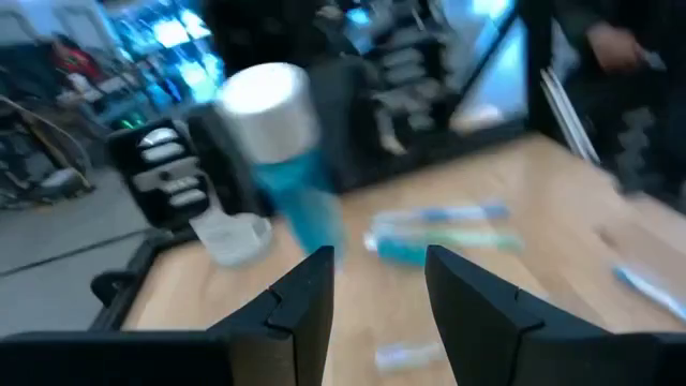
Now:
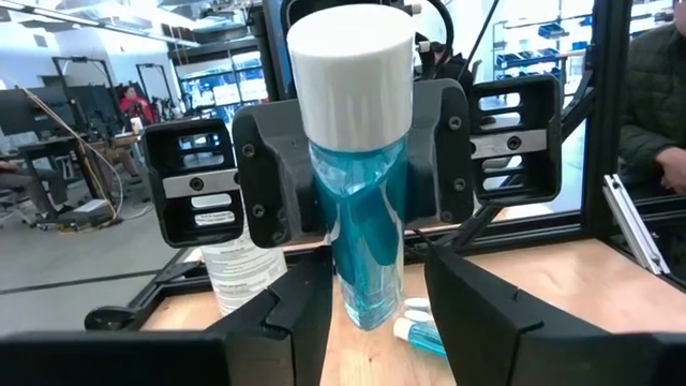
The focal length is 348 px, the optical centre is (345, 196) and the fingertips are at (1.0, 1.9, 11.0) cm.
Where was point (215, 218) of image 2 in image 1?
[188, 196]
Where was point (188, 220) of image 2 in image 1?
[165, 204]
